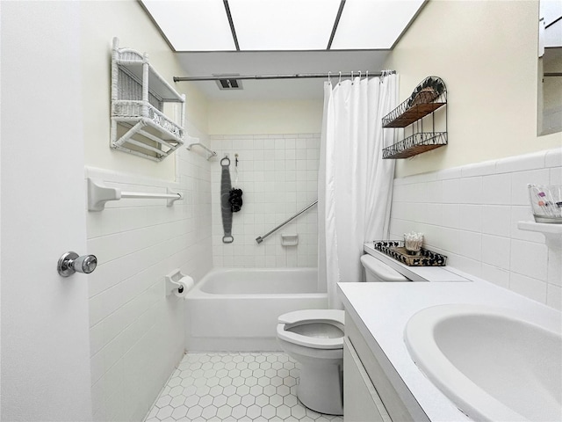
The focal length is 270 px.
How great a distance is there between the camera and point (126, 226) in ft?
4.11

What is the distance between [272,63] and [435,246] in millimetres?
1712

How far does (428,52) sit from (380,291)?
1.38 meters

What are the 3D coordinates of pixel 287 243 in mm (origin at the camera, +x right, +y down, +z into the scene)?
(69, 334, 2795)

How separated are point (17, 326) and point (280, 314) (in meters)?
1.62

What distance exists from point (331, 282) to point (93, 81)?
1.72 meters

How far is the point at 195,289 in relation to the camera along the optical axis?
217 centimetres

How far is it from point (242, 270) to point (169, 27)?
2062 millimetres

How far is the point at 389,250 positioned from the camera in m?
1.53

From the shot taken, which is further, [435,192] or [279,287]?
[279,287]

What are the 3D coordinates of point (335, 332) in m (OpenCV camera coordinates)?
(0.33, 0.75, 1.66)

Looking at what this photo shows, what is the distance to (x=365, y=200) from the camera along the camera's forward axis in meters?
1.90

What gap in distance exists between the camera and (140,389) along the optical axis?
1377 mm

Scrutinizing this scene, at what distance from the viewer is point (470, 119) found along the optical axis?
116 cm

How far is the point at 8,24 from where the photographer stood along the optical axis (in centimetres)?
52

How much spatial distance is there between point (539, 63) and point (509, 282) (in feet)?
2.29

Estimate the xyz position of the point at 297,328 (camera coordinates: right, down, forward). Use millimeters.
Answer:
(102, 734, 1679)

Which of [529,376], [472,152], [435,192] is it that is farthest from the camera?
[435,192]

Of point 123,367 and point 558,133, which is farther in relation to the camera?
point 123,367

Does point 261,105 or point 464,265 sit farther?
point 261,105

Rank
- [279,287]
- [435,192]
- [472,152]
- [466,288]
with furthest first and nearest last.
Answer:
[279,287]
[435,192]
[472,152]
[466,288]

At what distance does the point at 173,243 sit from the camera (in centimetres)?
182

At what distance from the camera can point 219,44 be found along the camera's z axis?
1.78m
